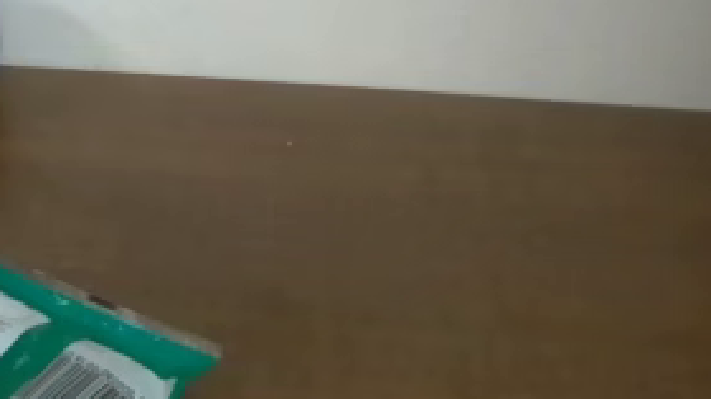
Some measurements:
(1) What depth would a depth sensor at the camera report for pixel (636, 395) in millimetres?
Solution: 377 millimetres
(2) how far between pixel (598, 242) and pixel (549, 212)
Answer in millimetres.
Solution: 34 millimetres
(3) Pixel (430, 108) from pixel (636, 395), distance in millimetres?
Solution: 289 millimetres
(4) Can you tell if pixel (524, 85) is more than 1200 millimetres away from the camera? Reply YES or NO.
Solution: NO
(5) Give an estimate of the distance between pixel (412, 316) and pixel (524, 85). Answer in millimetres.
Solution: 293 millimetres
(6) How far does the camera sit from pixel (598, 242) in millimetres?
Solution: 480 millimetres
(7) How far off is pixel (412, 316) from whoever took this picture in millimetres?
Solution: 404 millimetres
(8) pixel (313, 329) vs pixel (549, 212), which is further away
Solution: Pixel (549, 212)
